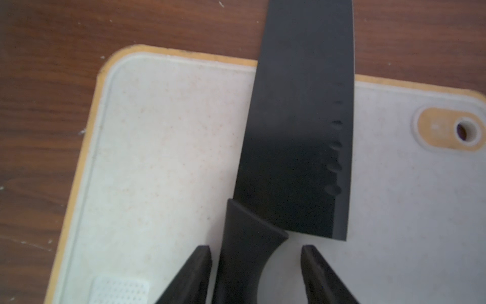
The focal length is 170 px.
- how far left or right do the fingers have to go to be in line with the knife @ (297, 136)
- 2.8 cm right.
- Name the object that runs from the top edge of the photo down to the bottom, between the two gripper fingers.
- It is a knife with a wide, dark blade and a black handle.
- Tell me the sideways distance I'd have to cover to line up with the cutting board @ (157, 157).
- Roughly 5.6 cm left.
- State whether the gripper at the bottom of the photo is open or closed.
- The gripper is open, with a gap between its two fingers.
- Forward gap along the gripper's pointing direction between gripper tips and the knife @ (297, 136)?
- Still 3.2 cm.
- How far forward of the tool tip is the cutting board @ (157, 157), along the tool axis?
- 2.8 cm from the fingertips.
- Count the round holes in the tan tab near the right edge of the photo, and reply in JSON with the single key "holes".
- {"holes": 1}
